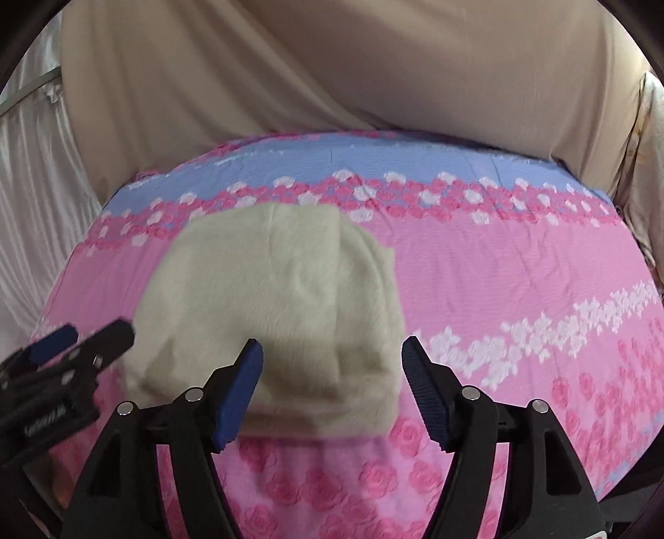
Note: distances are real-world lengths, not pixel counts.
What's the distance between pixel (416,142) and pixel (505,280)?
Going straight from pixel (416,142) to pixel (505,280) covers 370 mm.
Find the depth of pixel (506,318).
The z-distance from the camera to pixel (506,318) is 260 mm.
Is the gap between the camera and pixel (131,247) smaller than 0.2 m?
No
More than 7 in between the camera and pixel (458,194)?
Yes
